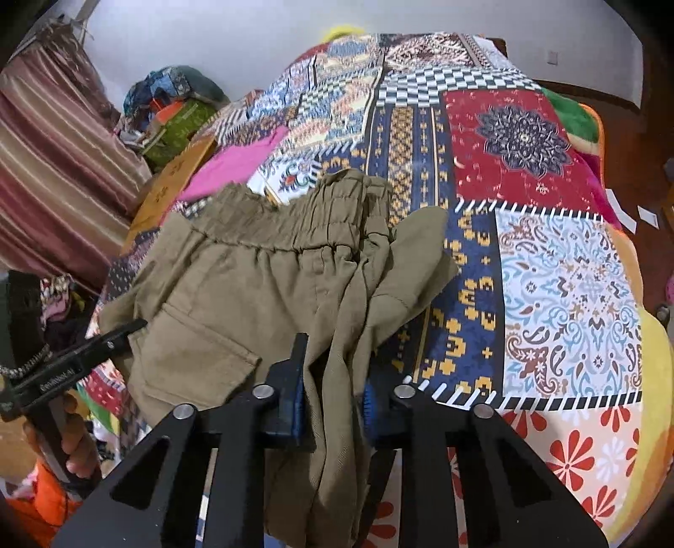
Query: The surface at (170, 87) — depth, in cm?
Result: 107.6 cm
Query: Guess how far the surface at (367, 166) is from the lens. Use cm.
Result: 25.7 cm
Query: distance from camera to the surface at (253, 415), in cm?
Result: 6.4 cm
